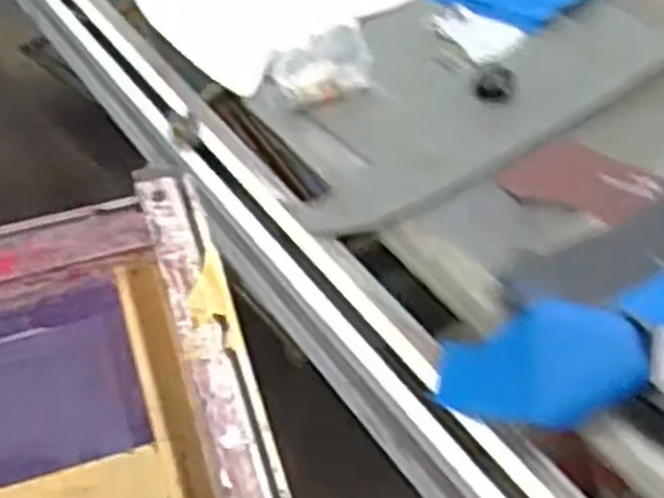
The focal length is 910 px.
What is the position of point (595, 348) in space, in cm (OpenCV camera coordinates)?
(23.5, 8.9, 81.8)

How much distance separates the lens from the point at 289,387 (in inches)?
46.08

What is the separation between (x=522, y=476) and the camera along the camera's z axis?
0.773 meters

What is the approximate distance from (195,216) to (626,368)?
419 millimetres

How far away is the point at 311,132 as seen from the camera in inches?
43.57

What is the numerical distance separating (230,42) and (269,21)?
68 millimetres

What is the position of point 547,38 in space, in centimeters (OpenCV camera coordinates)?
(27.9, -27.3, 117.6)

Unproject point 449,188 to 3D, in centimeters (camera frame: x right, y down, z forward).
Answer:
(13.1, -6.8, 101.7)

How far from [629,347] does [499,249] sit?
0.623ft

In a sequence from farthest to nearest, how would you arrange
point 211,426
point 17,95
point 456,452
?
point 17,95 > point 456,452 > point 211,426

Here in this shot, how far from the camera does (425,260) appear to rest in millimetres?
952

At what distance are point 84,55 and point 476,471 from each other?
2.613 ft

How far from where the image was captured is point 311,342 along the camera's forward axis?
0.935 m

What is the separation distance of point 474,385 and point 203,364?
33.6 cm

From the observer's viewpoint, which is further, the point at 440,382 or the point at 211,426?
the point at 440,382

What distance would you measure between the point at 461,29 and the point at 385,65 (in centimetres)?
11.5

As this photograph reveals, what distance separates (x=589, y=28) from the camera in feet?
3.887

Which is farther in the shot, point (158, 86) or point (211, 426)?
point (158, 86)

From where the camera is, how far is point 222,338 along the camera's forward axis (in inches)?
23.07

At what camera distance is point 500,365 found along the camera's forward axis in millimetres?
840

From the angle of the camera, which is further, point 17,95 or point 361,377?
point 17,95

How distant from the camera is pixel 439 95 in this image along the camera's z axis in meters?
1.123

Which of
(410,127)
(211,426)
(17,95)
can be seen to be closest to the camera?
(211,426)
